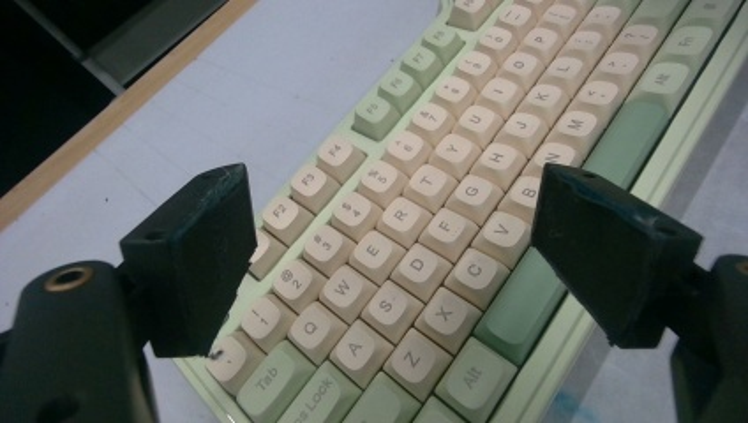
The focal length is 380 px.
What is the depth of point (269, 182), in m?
0.238
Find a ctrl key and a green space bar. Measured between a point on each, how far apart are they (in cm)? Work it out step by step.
Ctrl key: pixel (471, 388), depth ~ 11.8 cm
Green space bar: pixel (521, 311), depth ~ 12.6 cm
Difference across the image ~ 2.9 cm
Depth difference = 12.6 - 11.8 = 0.8 cm
Straight-line distance = sqrt(difference across the image**2 + depth difference**2) = sqrt(2.9**2 + 0.8**2) = 3.0 cm
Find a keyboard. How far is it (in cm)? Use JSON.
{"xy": [406, 319], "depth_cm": 13.7}
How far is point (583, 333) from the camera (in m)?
0.126
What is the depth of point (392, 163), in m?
0.172
